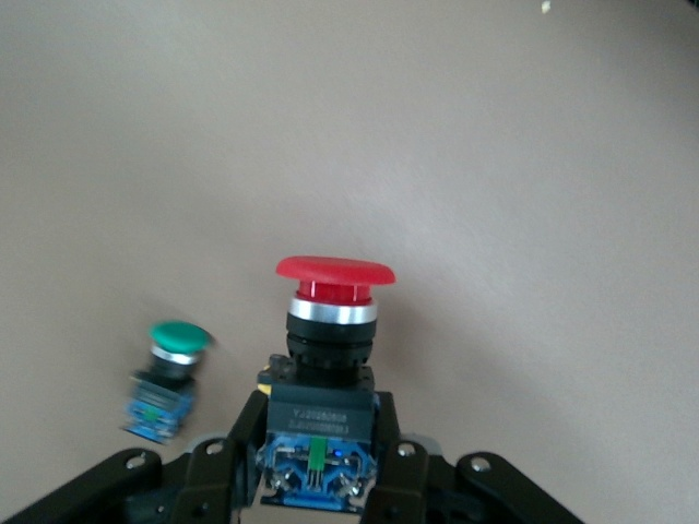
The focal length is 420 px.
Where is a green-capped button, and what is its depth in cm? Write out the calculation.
Position in the image: (178, 337)
Edge pixels: (150, 335), (209, 339)
Size in pixels = √((209 - 150)² + (339 - 335)²) = 59 px
True size ≈ 3.8 cm
Distance = focal length · true size / size in pixels = 420 · 3.8 / 59 = 27.1 cm
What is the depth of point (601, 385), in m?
0.277
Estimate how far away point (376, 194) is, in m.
0.293
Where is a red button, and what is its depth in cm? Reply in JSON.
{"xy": [331, 281], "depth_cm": 12.6}
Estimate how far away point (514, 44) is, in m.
0.280
